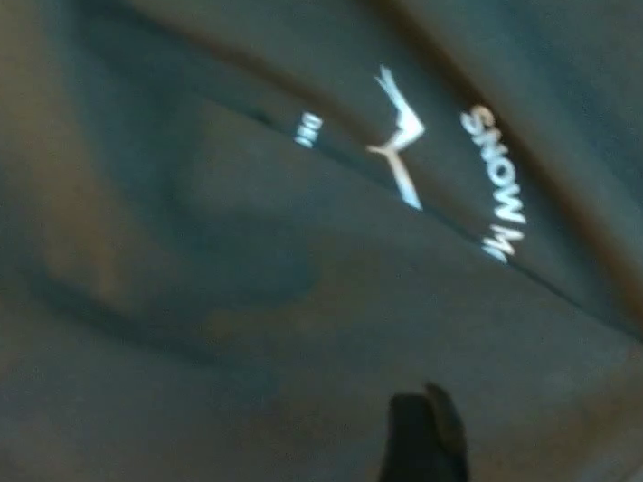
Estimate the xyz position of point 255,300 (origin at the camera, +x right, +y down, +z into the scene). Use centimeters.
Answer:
(-2.0, 1.8, 24.9)

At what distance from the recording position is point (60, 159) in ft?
0.764

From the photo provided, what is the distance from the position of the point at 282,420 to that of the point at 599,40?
0.496ft

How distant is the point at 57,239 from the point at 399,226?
101 millimetres

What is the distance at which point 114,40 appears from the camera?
233 mm

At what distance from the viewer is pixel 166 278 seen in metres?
0.244

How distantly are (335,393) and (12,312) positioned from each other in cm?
10.0

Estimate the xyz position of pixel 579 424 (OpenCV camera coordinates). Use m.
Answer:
(0.082, 0.058, 0.260)

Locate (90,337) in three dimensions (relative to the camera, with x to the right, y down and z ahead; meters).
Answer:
(-0.069, 0.029, 0.246)

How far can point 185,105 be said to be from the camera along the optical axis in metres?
0.239

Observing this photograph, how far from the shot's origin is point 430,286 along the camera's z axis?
25.1 cm

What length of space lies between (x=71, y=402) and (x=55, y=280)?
0.037 meters

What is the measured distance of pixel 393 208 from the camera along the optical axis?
24.6cm

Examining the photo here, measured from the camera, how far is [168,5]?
231 millimetres

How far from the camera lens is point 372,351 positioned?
256mm

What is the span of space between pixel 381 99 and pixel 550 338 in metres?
0.092

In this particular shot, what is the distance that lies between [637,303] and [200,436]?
143 mm

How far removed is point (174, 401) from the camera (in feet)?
0.827
